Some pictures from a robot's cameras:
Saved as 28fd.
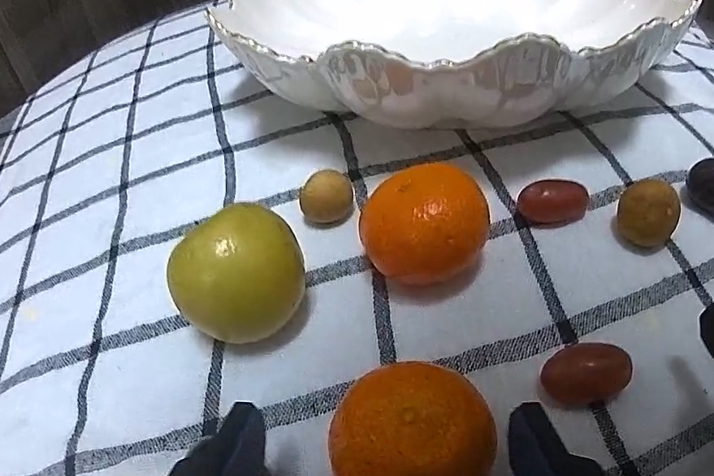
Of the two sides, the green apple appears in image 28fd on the left.
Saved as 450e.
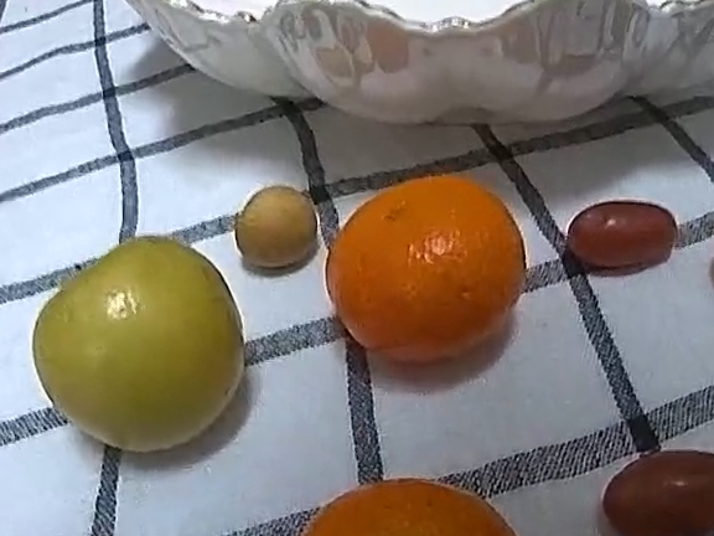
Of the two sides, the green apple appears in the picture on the left.
